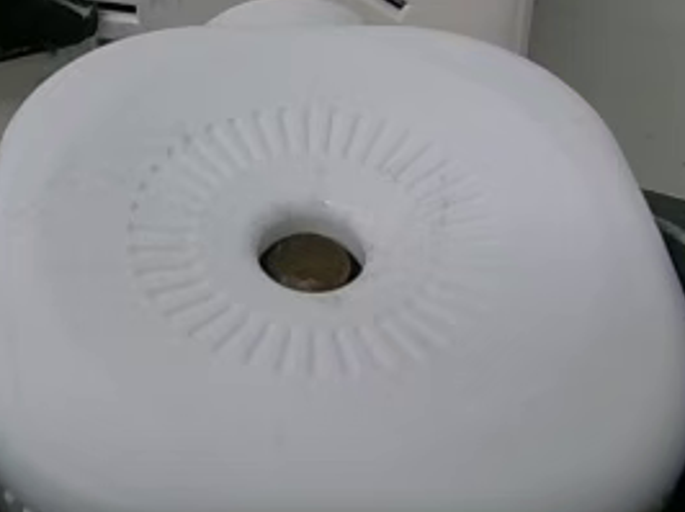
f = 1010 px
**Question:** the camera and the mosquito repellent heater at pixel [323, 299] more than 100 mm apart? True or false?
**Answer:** False

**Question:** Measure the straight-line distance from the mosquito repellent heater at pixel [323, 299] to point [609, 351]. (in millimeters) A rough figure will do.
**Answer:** The distance is about 20 mm.

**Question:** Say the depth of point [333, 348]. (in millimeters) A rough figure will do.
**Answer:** Somewhere near 73 mm.

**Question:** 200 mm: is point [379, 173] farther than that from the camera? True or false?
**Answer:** False

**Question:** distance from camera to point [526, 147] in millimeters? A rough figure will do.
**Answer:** 87 mm.

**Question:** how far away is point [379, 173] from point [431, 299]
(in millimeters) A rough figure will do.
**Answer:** The distance is about 14 mm.

